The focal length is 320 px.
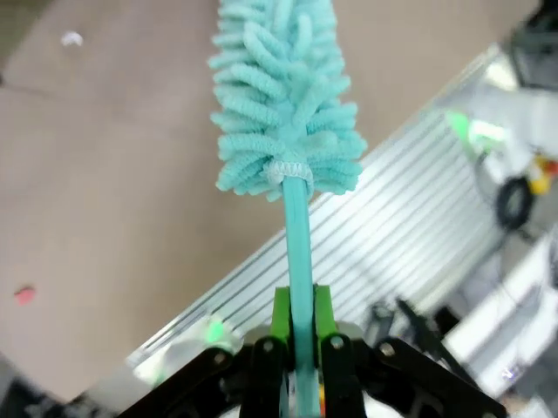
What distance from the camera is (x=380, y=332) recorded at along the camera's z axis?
2.101ft

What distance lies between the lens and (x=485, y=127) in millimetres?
518

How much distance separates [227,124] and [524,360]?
1.244 metres

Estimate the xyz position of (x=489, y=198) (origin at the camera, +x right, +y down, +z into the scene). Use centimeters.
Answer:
(49.7, -3.8, 64.1)

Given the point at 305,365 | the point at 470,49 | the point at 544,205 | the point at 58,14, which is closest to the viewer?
the point at 305,365

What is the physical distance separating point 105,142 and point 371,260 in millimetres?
521

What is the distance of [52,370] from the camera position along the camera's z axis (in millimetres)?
403

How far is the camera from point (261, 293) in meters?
0.589

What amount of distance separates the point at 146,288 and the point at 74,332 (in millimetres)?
158

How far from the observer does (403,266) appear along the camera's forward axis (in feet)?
2.109

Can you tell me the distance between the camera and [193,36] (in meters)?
0.299

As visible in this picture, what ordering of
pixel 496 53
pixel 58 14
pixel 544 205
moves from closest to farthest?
1. pixel 58 14
2. pixel 496 53
3. pixel 544 205

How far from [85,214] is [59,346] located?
248 millimetres

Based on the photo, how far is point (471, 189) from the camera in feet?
2.032

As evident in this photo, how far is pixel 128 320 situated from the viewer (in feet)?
1.304

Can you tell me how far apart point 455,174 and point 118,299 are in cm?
66.2

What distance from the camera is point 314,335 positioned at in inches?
4.74

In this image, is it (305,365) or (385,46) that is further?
(385,46)

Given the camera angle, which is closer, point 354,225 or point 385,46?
point 385,46

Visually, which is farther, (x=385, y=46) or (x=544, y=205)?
(x=544, y=205)

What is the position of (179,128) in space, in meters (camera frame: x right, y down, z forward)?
(-0.113, -0.095, 0.331)

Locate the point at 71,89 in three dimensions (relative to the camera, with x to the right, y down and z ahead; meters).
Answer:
(-0.239, -0.143, 0.286)

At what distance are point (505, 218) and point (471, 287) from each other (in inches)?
7.92
